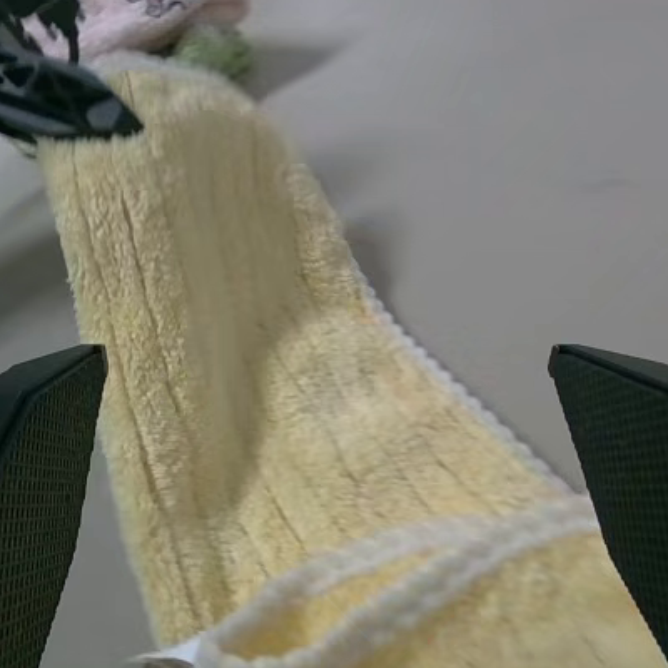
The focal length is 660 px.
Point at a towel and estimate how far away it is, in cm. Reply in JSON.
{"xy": [331, 515], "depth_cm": 19.1}
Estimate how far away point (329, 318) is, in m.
0.25
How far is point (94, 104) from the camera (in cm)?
23.5
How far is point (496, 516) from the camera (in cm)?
17.4
